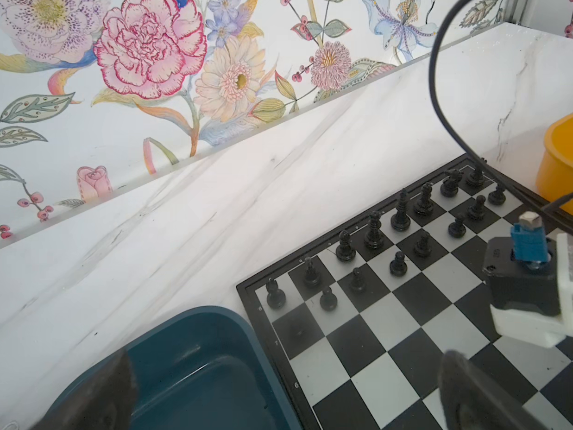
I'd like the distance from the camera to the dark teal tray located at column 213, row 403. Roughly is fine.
27 cm
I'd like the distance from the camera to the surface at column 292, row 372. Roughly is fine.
26 cm
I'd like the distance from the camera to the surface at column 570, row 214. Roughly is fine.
31 cm
